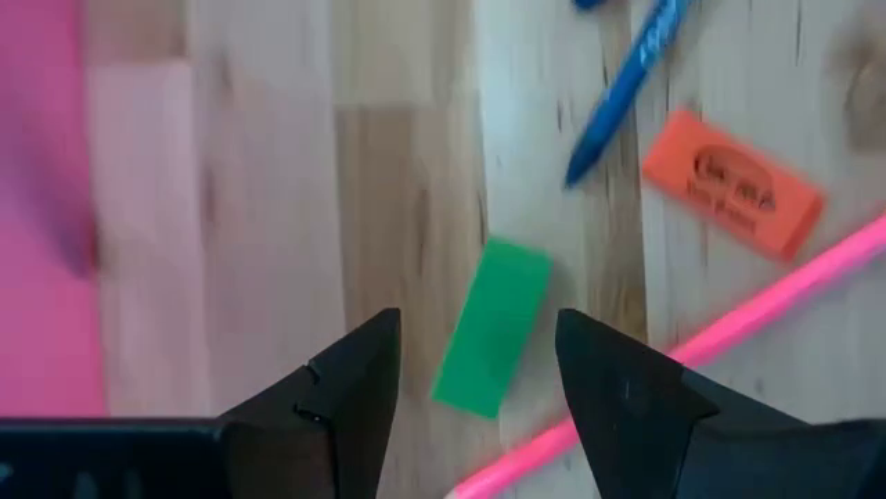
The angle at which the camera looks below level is 85 degrees.
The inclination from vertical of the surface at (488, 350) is 84 degrees.
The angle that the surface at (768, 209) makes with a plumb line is 84 degrees.
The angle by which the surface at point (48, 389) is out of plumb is 89 degrees.
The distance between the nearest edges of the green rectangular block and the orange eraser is 3.5 centimeters.
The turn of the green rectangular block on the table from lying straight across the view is 70 degrees.
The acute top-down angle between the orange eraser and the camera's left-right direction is 33 degrees.
